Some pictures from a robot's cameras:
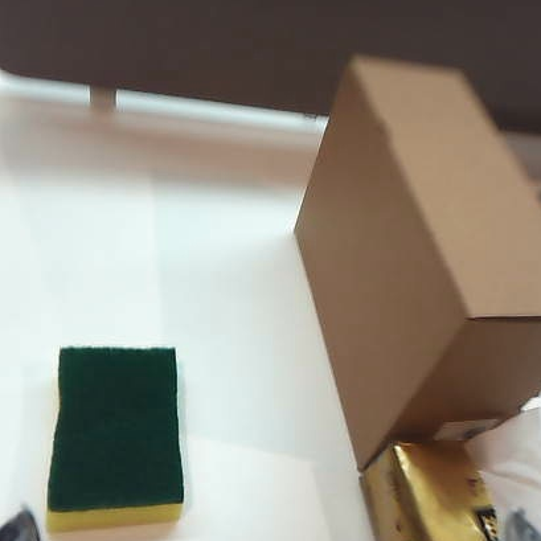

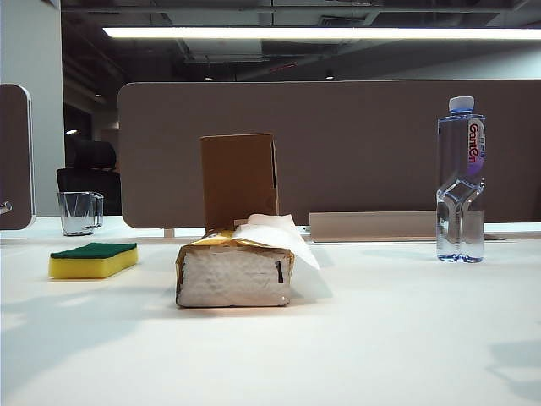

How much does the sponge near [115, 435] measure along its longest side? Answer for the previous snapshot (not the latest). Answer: about 10.6 cm
